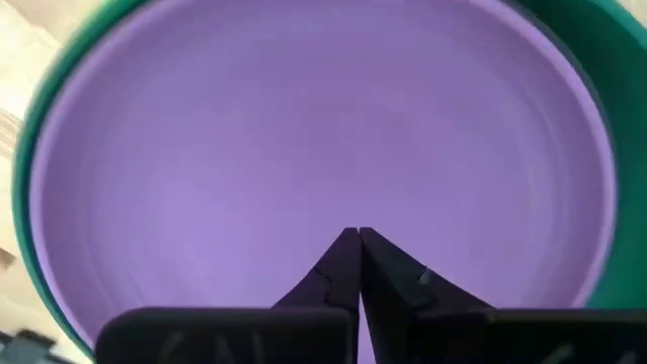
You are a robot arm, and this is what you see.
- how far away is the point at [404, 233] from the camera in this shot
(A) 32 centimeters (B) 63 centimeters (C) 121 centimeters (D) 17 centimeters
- D
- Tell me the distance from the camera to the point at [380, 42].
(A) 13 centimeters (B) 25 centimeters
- A
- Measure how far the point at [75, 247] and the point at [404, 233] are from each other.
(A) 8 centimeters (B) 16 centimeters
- B
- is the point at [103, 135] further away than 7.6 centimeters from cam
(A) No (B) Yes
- B
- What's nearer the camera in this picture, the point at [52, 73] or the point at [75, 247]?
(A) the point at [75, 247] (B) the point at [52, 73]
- B
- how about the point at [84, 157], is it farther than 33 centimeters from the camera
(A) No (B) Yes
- A
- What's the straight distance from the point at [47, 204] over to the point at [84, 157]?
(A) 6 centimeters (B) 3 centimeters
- B
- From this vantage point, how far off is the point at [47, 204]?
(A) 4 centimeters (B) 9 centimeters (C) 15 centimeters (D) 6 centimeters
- C
